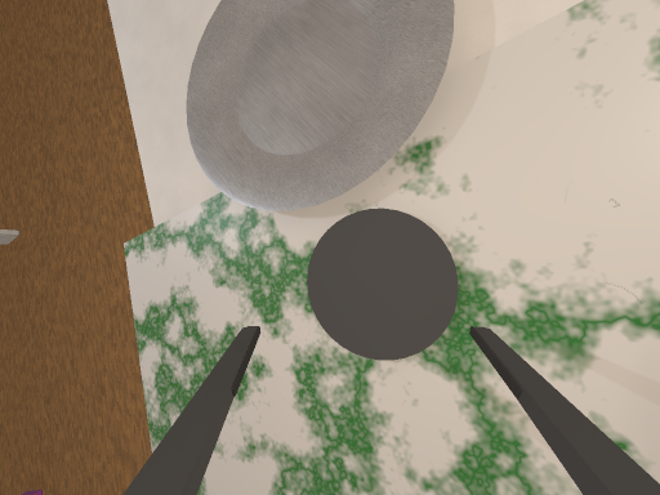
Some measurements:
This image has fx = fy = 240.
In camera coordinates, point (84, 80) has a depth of 147 centimetres.
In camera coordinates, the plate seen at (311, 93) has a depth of 17 centimetres.
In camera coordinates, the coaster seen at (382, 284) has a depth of 15 centimetres.
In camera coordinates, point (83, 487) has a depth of 123 centimetres.
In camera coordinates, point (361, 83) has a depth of 16 centimetres.
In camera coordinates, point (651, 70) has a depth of 11 centimetres.
